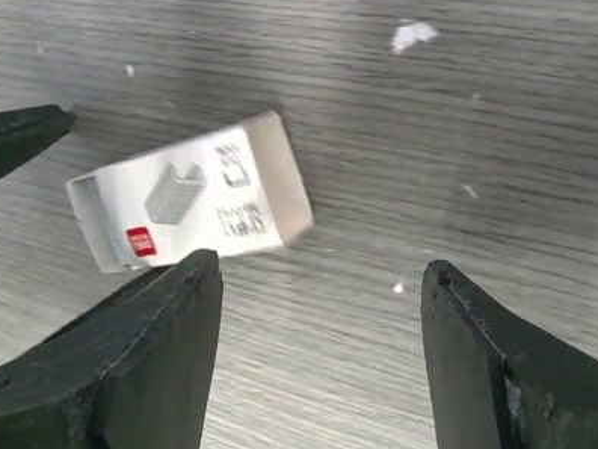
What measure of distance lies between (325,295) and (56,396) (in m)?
0.113

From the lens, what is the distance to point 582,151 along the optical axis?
13.3 centimetres

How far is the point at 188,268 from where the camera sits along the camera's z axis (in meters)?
0.134

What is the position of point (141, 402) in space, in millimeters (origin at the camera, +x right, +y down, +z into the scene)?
(-21, 24, 89)

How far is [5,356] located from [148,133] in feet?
0.434

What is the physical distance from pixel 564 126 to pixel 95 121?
13.2cm

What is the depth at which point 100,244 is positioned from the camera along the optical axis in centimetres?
19.0

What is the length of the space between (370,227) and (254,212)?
0.029 m

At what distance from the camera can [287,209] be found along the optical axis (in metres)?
0.164

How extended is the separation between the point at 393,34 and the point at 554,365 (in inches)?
3.39

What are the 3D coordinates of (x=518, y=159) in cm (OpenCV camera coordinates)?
(4.8, -1.4, 14.0)

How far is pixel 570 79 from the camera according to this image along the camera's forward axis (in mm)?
129

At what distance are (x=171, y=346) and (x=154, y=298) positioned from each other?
0.013m

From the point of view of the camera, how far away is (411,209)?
0.157 m

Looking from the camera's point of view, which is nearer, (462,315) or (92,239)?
(462,315)

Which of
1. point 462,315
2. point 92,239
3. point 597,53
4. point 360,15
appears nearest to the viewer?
point 462,315

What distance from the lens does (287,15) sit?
6.07 inches

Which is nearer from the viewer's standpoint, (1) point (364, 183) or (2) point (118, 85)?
(1) point (364, 183)

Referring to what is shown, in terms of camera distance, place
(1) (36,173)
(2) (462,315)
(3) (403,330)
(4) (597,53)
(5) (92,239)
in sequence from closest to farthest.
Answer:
(2) (462,315) < (4) (597,53) < (3) (403,330) < (5) (92,239) < (1) (36,173)

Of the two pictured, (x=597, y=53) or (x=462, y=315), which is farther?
(x=597, y=53)

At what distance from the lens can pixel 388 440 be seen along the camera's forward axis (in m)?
0.187

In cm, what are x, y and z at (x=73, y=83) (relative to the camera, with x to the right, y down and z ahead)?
(-6.7, -4.2, 19.5)

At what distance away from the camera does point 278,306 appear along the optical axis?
0.618 ft
